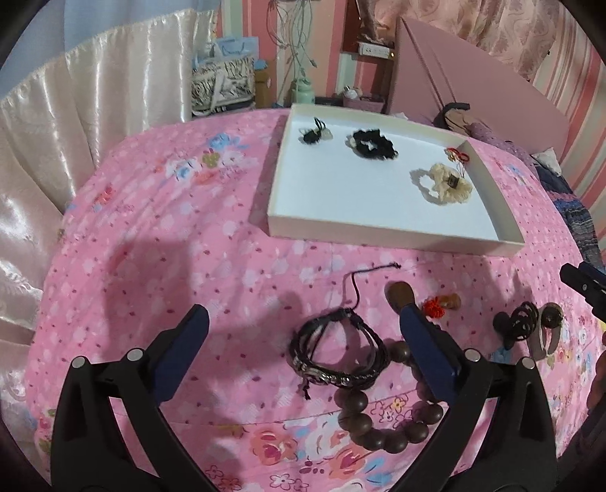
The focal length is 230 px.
- Estimate the camera's range to the cream scrunchie seen at (444, 185). [millimeters] No need to be exact.
- 274 mm.
- Give me the range from the camera to the red tassel charm seen at (436, 306). [millimeters] No need to be exact.
- 185 mm.
- is point (454, 293) behind point (259, 128) depth-wise
(Y/N)
- N.
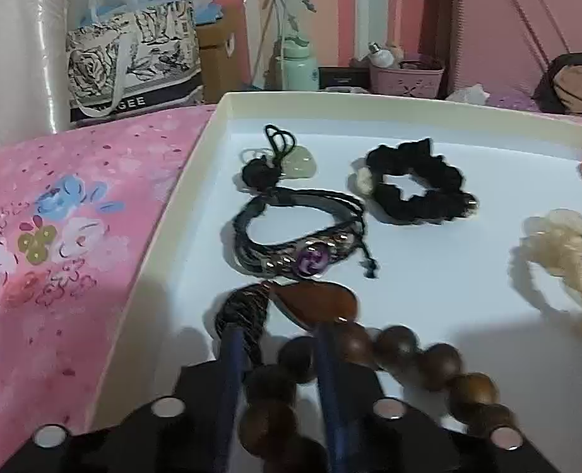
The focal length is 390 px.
- Estimate the camera's range to the white shallow tray seen at (188, 190). [millimeters] No need to be exact.
- 197 mm.
- Give me the range from the camera to the purple charm seen at (313, 260). [millimeters] No need to be exact.
- 178 mm.
- is the jade pendant seen at (302, 162) behind the brown teardrop pendant seen at (314, 304) depth-wise
(Y/N)
- Y.
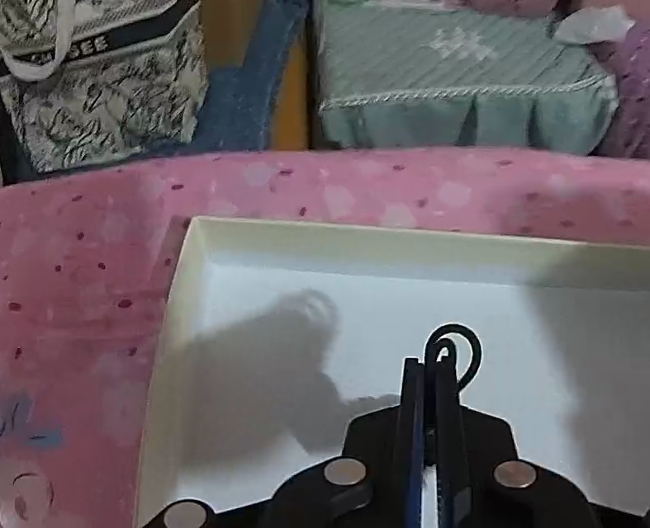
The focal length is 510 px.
- Estimate the camera's range to point (126, 46). [millimeters] No need to be exact.
- 486 mm.
- Give me the range from the camera to the patterned tote bag seen at (97, 21). [millimeters] No need to be exact.
- 451 mm.
- is the shallow white tray seen at (510, 251) behind the green-covered nightstand seen at (452, 70) depth-wise
(Y/N)
- N.
